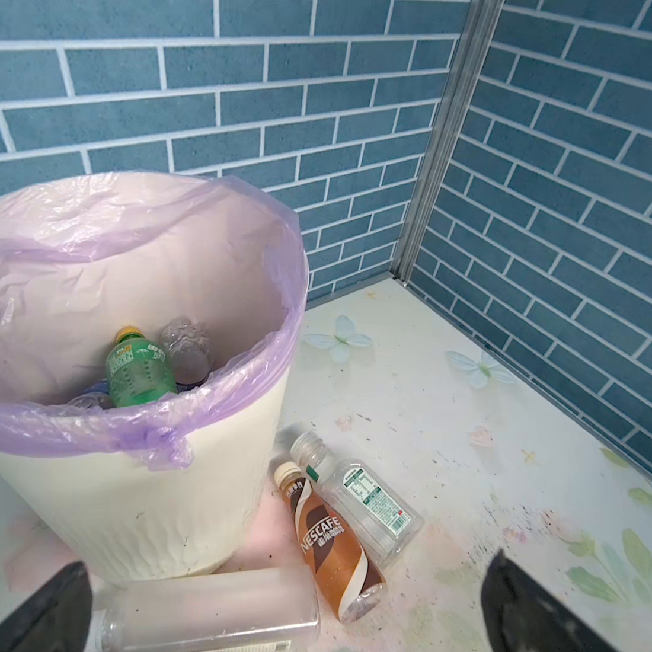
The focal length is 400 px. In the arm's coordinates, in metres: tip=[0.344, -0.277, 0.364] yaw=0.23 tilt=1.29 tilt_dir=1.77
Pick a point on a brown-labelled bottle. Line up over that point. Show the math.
Brown-labelled bottle: pixel (348, 578)
Going straight down, the gripper lands: below the picture
Error right in the picture ≈ 0.095 m
Error up in the picture ≈ 0.102 m
Picture right, in the arm's axes = (cos(yaw), sin(yaw)) = (cos(0.23), sin(0.23)) = (0.974, 0.228)
Picture up, in the arm's axes = (-sin(yaw), cos(yaw)) = (-0.228, 0.974)
Move = error right × picture right + error up × picture up = 0.095 × (0.974, 0.228) + 0.102 × (-0.228, 0.974) = (0.069, 0.121) m
New position = tip + move = (0.344, -0.277) + (0.069, 0.121) = (0.413, -0.156) m
Distance to move = √(0.069² + 0.121²) = 0.139 m
Lined up already (within 0.02 m)? 0.139 ≥ 0.02, so no
